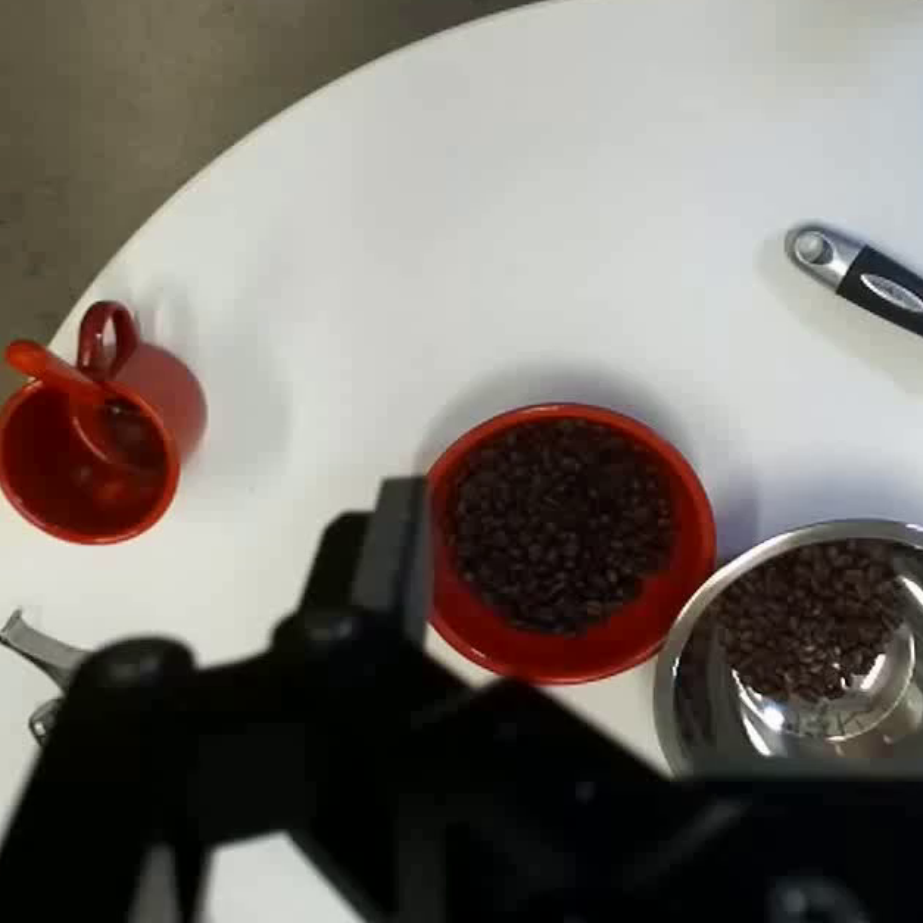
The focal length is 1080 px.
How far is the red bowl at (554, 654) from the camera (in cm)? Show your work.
Physical size ≈ 15.3 cm
Edges: (569, 405), (575, 683)
Size in the image = √((575 - 569)² + (683 - 405)²) = 278 px
Depth = focal length × physical size / size in the image = 1080 × 15.3 / 278 = 59.4 cm
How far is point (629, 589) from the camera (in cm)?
59.5
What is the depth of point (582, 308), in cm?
57.9
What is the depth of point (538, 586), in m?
0.596
